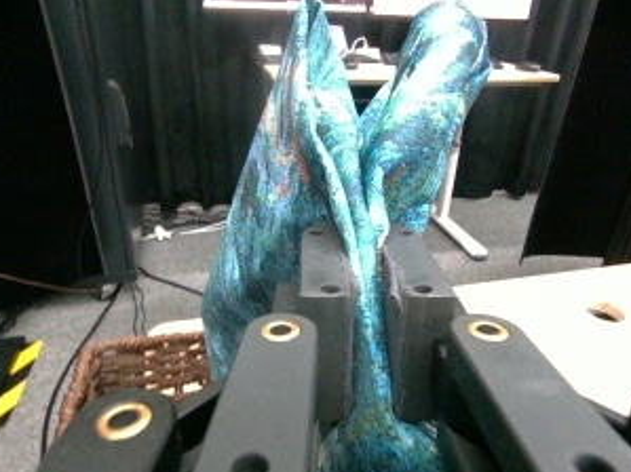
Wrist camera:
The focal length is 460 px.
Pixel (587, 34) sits 130.7cm from the camera.
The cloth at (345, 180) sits 9.8cm from the camera.
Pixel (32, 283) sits 123.3cm from the camera.
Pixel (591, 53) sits 132.4cm from the camera.
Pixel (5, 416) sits 109.6cm from the camera.
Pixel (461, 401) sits 7.0cm from the camera.
